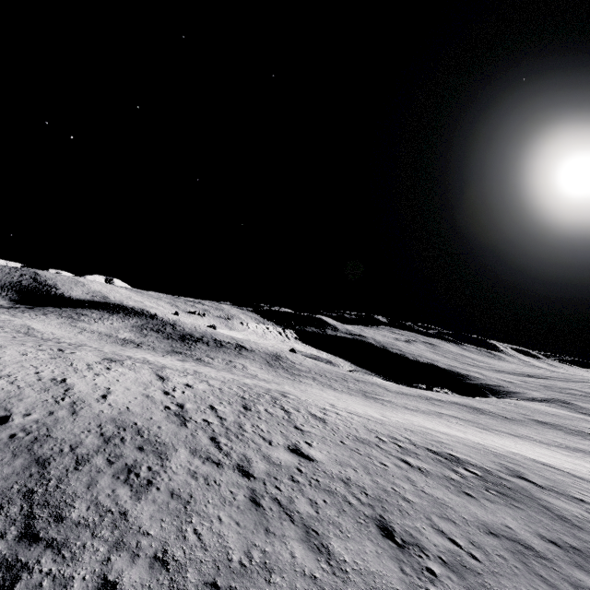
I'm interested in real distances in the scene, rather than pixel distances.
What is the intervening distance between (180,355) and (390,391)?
36994 mm

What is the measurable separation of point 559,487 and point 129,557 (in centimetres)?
1986

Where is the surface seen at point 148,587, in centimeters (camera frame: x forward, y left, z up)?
(593, 294, -588)

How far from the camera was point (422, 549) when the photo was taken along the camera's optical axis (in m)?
8.47

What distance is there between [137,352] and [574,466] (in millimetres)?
47966

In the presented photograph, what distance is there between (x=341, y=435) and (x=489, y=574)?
8621 millimetres

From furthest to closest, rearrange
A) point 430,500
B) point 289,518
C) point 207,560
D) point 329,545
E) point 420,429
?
point 420,429
point 430,500
point 289,518
point 329,545
point 207,560

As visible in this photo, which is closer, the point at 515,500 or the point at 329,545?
the point at 329,545

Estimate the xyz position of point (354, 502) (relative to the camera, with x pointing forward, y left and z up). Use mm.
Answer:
(10031, -2022, -7069)

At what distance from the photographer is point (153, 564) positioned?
6.43 metres

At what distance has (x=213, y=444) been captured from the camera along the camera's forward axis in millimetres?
11922

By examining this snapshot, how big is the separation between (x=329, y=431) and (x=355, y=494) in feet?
19.2

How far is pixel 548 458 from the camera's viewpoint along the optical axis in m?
23.4

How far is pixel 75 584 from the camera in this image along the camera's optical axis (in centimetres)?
570

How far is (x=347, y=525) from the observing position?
29.0 ft

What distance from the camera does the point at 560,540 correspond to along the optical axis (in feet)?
33.4

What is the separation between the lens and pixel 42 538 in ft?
21.3

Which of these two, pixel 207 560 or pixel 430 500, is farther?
pixel 430 500

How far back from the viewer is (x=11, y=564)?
19.2 feet

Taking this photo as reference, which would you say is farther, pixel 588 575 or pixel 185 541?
pixel 588 575

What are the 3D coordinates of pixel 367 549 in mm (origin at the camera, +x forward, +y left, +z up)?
(8062, -1978, -6967)

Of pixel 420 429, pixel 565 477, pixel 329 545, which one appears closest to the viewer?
pixel 329 545

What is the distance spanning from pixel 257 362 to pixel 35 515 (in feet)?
164
